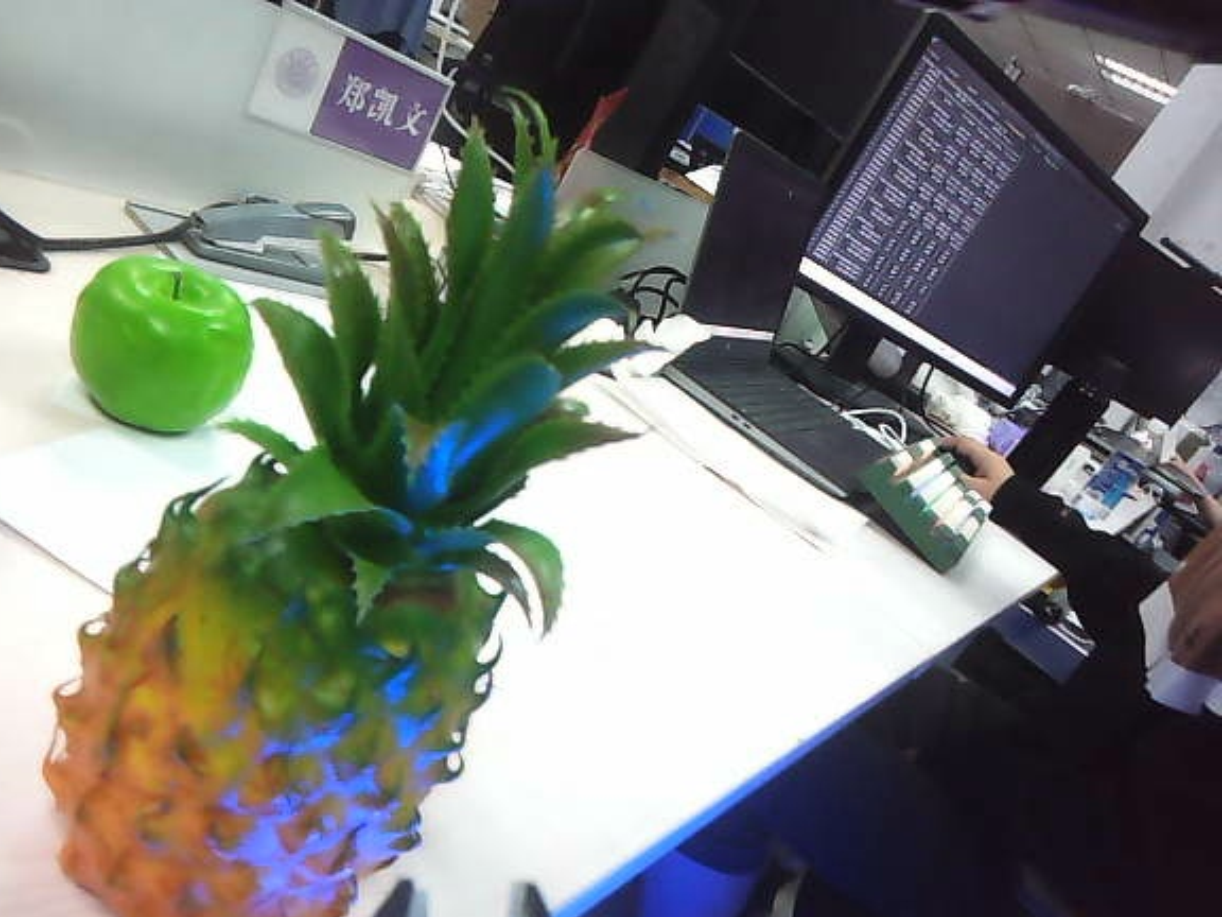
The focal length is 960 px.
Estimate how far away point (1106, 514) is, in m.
2.017
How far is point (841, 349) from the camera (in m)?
1.658
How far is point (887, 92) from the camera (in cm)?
126.1
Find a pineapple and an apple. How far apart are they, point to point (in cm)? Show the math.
Pineapple: pixel (285, 673), depth: about 21.3 cm
Apple: pixel (158, 327), depth: about 42.5 cm
Offset across the image: about 16.5 cm
Depth offset = 42.5 - 21.3 = 21.2 cm
Straight-line distance = sqrt(offset across the image^2 + depth offset^2) = sqrt(16.5^2 + 21.2^2) = 26.9 cm
